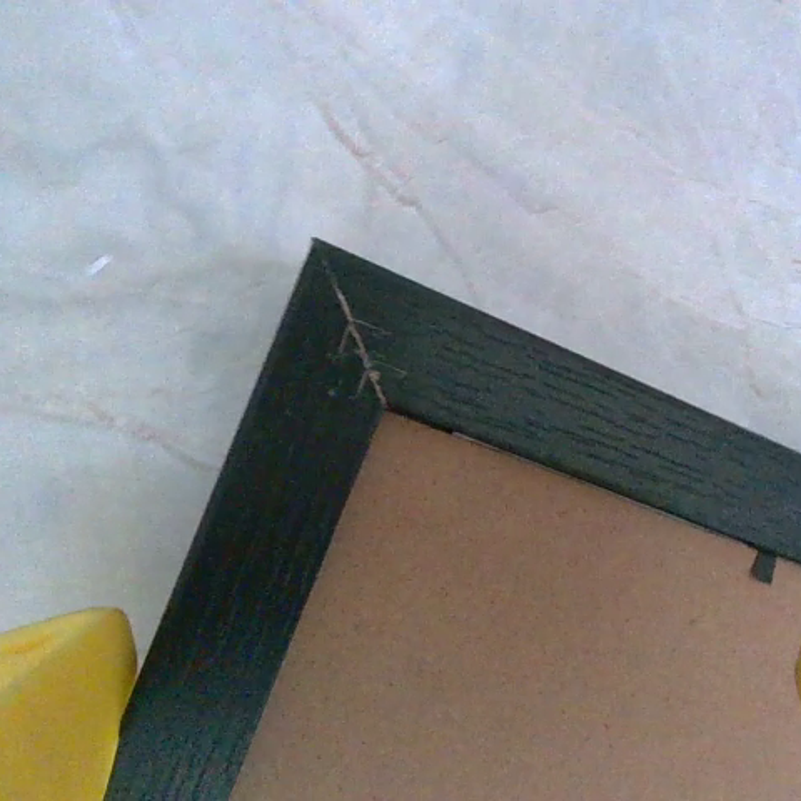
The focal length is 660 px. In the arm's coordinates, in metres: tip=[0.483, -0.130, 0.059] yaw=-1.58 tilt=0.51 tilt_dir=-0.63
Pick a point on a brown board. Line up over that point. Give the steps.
Brown board: at (514, 633)
Spot straight below the gripper: (422, 587)
Gap right in the image: about 0.018 m
Gap up in the image: about -0.012 m
Image right, in the arm's axes = (cos(yaw), sin(yaw)) = (cos(-1.58), sin(-1.58)) = (-0.009, -1.000)
Image up, in the arm's axes = (-sin(yaw), cos(yaw)) = (1.000, -0.009)
Move = gap right * image right + gap up * image up = 0.018 * (-0.009, -1.000) + (-0.012) * (1.000, -0.009) = (-0.012, -0.018) m
New position = tip + move = (0.483, -0.130) + (-0.012, -0.018) = (0.471, -0.148) m
Distance to move = sqrt((-0.012)^2 + (-0.018)^2) = 0.022 m
Already lined up (within 0.02 m)? 0.022 >= 0.02, so no
